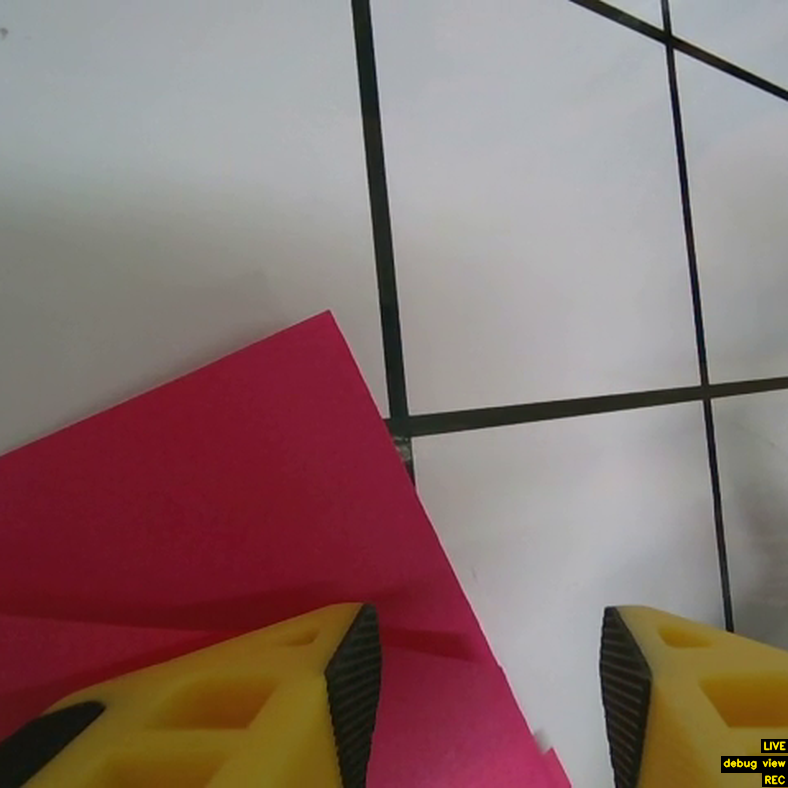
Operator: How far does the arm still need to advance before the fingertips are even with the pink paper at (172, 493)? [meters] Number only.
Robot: 0.007
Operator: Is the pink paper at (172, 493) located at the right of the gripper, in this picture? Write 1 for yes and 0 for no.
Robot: 0
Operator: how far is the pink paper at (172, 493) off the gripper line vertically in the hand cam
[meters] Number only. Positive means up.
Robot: +0.019
